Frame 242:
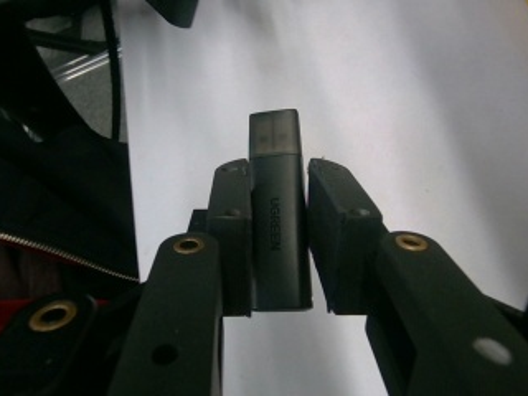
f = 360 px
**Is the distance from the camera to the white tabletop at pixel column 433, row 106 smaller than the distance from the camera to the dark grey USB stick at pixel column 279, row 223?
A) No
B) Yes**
A

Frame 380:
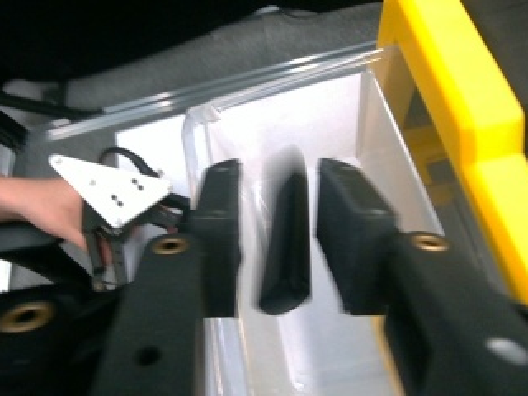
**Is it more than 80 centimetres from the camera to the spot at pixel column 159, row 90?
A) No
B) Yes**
B

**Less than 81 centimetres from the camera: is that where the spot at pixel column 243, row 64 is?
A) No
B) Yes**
A

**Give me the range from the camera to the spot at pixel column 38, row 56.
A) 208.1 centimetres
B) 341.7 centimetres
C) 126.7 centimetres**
C

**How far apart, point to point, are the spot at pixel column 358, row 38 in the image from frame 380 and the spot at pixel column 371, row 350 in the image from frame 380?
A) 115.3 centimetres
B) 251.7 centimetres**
A

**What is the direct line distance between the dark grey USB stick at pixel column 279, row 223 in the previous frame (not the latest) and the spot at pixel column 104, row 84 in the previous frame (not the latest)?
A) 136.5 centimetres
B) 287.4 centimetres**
A

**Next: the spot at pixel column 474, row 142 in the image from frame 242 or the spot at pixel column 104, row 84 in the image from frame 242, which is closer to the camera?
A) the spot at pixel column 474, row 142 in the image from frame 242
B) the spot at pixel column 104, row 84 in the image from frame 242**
A

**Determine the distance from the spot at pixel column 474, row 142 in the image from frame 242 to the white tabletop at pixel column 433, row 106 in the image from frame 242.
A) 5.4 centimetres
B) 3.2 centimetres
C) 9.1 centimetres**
B

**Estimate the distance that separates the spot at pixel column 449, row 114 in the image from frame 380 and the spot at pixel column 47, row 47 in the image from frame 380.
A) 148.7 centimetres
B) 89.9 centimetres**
A

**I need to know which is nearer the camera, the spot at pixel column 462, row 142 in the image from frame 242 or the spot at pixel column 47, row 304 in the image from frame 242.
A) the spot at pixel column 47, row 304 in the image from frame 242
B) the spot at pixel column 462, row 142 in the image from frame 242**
A

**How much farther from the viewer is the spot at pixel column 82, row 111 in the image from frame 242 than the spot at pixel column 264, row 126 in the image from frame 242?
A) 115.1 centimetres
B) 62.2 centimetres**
A

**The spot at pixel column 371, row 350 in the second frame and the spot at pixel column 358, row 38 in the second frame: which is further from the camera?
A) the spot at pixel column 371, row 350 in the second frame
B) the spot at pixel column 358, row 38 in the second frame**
B

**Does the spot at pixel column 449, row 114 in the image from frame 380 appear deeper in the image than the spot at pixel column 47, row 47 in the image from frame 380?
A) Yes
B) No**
B

